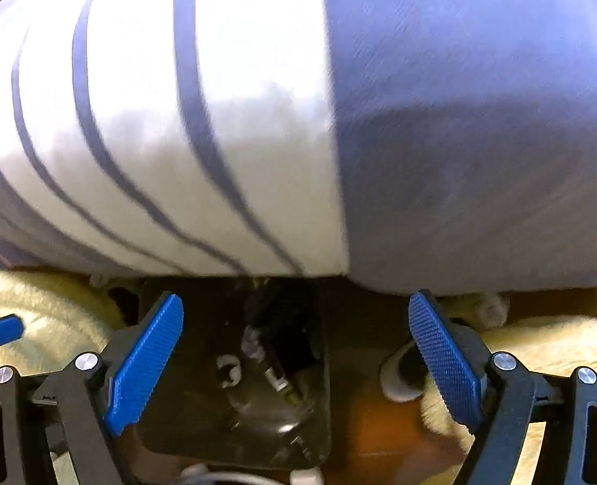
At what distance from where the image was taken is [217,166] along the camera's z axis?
11.8 cm

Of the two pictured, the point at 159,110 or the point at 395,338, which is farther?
the point at 395,338

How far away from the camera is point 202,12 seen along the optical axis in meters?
0.085

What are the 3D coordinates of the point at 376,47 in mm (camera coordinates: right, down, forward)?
(24, -57, 83)

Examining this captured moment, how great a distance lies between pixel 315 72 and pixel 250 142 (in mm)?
33

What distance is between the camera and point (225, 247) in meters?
0.202

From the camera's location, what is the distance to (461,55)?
7.9cm

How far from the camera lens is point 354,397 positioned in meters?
0.442

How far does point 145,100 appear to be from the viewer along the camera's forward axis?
0.101 meters

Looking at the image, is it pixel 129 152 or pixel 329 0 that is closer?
pixel 329 0

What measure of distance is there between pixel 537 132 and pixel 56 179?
0.217 m

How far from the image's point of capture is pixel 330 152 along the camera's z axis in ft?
0.353

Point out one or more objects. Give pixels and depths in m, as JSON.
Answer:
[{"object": "slipper", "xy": [405, 378], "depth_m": 0.431}, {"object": "dark box", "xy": [294, 339], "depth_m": 0.465}]

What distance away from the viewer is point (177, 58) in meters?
0.092

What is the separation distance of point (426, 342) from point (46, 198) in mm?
207

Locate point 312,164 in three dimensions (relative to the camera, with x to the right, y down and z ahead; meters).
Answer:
(0.005, -0.028, 0.113)

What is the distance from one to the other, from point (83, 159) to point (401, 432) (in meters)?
0.504
